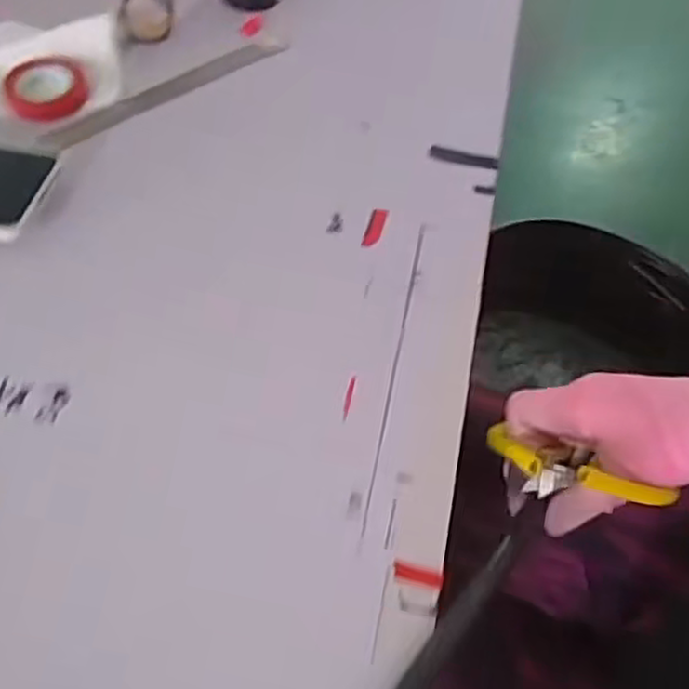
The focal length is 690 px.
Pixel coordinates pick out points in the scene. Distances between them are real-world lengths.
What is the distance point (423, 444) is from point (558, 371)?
0.73 m

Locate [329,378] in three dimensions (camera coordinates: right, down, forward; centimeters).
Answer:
(-1.5, 3.2, 57.6)

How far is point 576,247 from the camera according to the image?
4.040 ft

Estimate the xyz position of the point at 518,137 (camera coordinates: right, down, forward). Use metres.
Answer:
(0.365, -0.436, 1.606)

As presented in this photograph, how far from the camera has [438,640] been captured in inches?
12.68

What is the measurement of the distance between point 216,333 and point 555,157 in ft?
4.04

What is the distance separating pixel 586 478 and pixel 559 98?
1.46 metres

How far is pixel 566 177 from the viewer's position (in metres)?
1.59

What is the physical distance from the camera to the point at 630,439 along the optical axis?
377mm

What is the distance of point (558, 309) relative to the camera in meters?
1.25

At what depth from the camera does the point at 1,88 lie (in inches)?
20.02

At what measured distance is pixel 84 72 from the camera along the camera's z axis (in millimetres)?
533

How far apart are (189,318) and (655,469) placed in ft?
1.18

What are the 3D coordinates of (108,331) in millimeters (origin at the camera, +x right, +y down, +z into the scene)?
(-196, -9, 556)

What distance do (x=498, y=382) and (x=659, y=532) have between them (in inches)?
32.06

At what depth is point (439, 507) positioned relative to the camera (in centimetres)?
49.1

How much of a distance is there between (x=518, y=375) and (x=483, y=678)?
2.696ft

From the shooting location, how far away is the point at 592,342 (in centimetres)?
126.8
